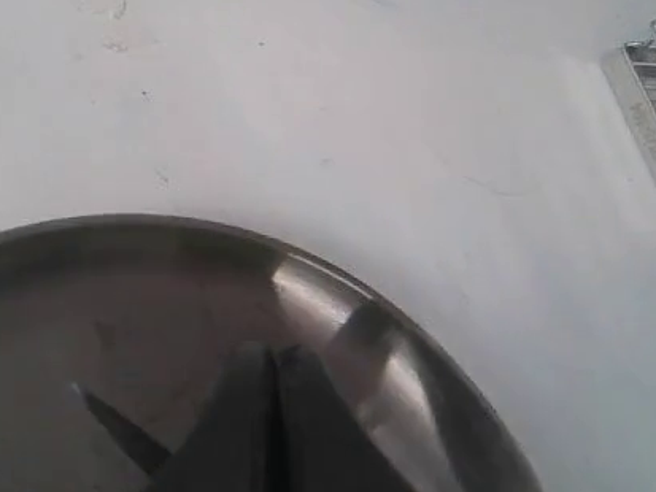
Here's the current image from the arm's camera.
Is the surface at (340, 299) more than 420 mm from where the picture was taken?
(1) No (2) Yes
1
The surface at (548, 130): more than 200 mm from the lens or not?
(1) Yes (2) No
1
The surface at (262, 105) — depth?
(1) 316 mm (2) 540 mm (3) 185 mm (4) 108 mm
1
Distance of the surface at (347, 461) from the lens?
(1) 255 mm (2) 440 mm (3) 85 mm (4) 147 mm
3
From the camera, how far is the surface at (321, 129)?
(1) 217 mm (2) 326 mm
2
